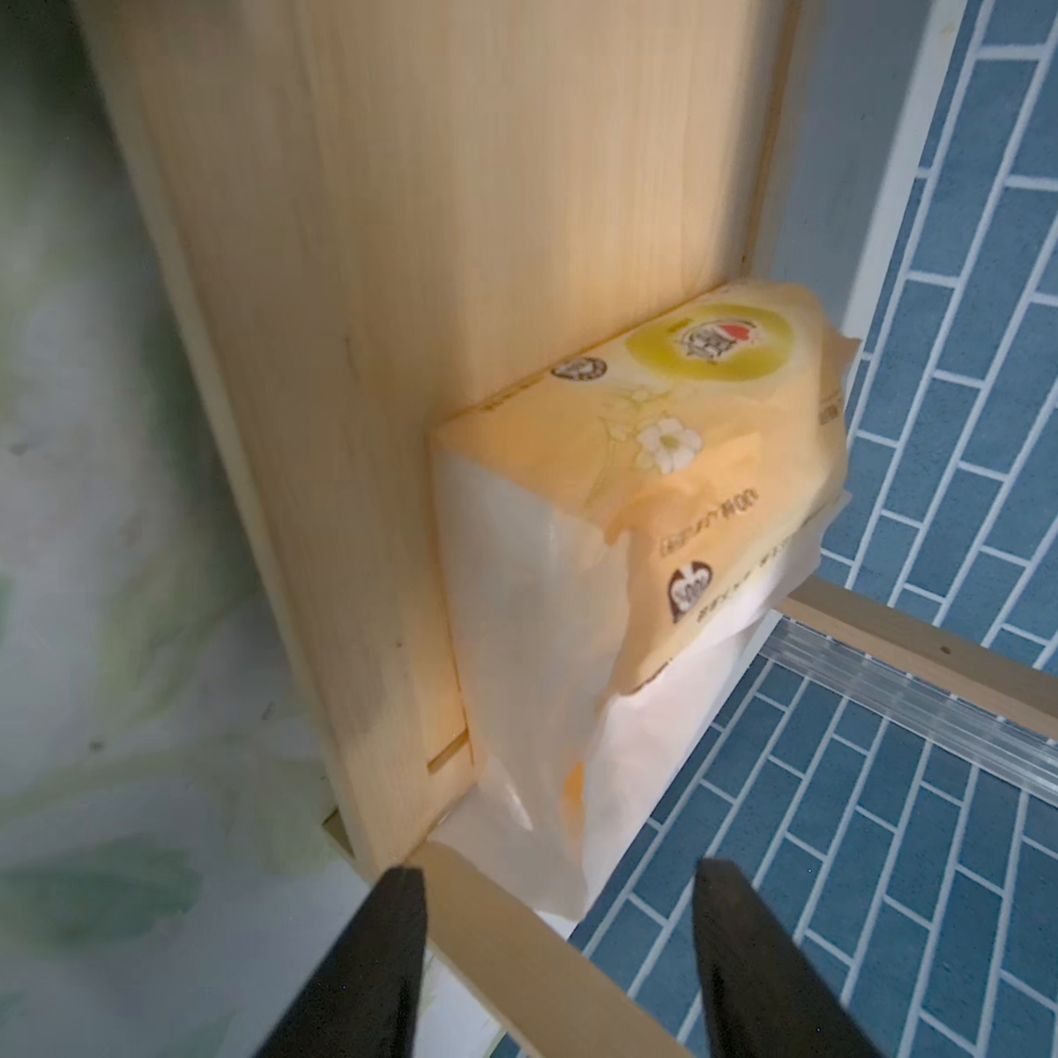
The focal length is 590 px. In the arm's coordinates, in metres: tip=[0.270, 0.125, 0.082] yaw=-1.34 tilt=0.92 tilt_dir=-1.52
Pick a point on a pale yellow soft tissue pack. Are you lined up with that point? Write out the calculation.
Pale yellow soft tissue pack: pixel (638, 482)
Going straight down, the gripper lands at: (363, 730)
Offset right in the image ≈ 0.038 m
Offset up in the image ≈ 0.049 m
Image right, in the arm's axes = (cos(yaw), sin(yaw)) = (cos(-1.34), sin(-1.34)) = (0.229, -0.973)
Image up, in the arm's axes = (-sin(yaw), cos(yaw)) = (0.973, 0.229)
Move = offset right · image right + offset up · image up = 0.038 · (0.229, -0.973) + 0.049 · (0.973, 0.229) = (0.056, -0.026) m
Goal = tip + move = (0.270, 0.125) + (0.056, -0.026) = (0.326, 0.099) m
Distance to move = √(0.056² + (-0.026)²) = 0.062 m
Lined up (within 0.02 m)? 0.062 ≥ 0.02, so no
